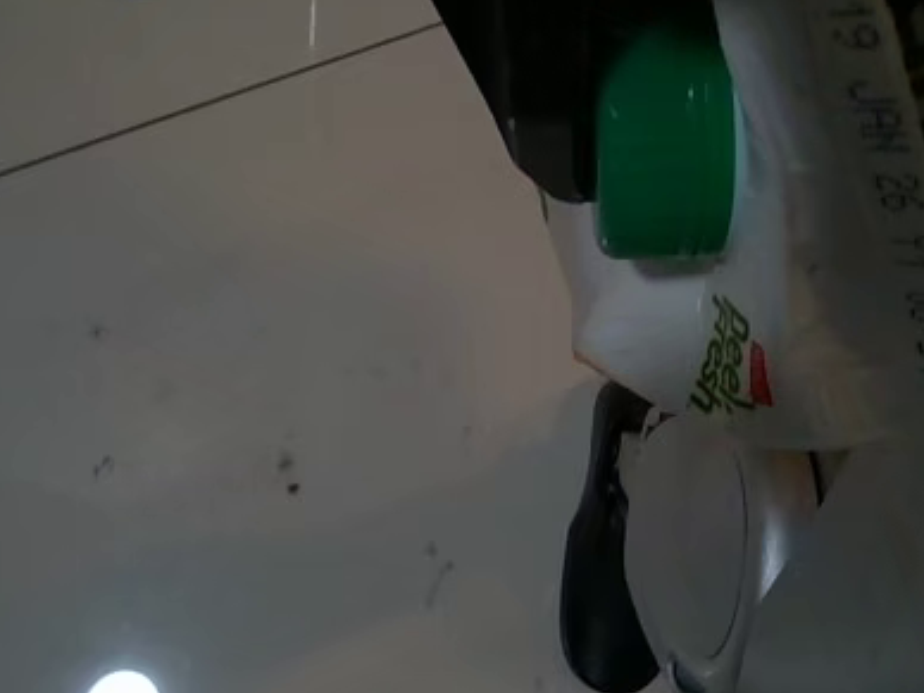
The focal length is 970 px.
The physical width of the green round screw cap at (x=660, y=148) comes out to 1.2 centimetres.
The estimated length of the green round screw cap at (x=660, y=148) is 2.0 centimetres.
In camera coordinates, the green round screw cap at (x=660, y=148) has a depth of 8.1 centimetres.
